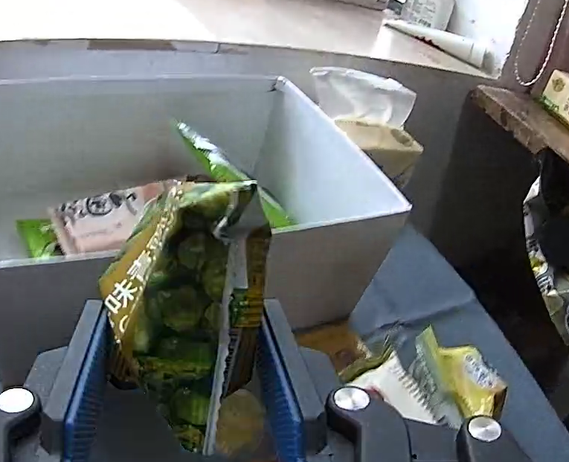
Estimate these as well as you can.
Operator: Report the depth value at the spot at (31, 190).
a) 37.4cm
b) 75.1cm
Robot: a)
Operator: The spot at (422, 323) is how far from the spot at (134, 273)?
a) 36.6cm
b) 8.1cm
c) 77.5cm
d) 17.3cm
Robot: a)
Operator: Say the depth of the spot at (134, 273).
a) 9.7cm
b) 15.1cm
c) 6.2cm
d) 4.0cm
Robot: a)
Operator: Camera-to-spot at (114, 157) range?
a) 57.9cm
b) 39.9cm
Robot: b)
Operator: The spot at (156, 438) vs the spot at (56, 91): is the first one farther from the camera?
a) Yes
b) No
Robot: b)
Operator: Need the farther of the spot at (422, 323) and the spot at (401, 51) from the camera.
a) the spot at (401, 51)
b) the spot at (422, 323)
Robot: a)
